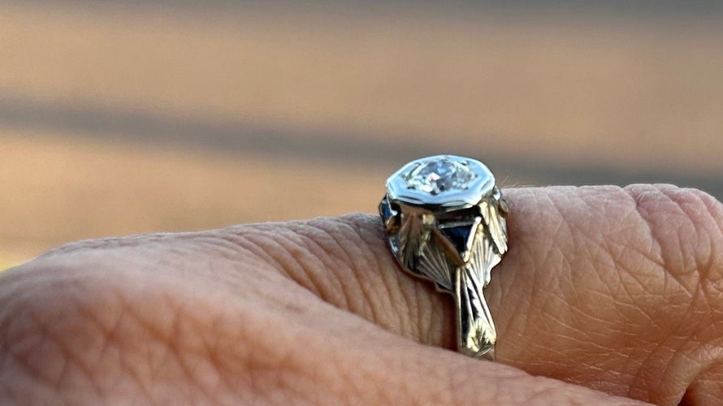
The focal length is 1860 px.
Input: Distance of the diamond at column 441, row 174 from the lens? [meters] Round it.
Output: 0.15 meters.
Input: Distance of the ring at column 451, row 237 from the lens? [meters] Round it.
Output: 0.15 meters.
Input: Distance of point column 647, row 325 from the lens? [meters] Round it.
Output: 0.15 meters.
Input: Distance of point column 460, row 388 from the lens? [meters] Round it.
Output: 0.14 meters.
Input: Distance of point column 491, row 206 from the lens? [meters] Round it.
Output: 0.15 meters.
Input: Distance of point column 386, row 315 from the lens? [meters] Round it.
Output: 0.15 meters.
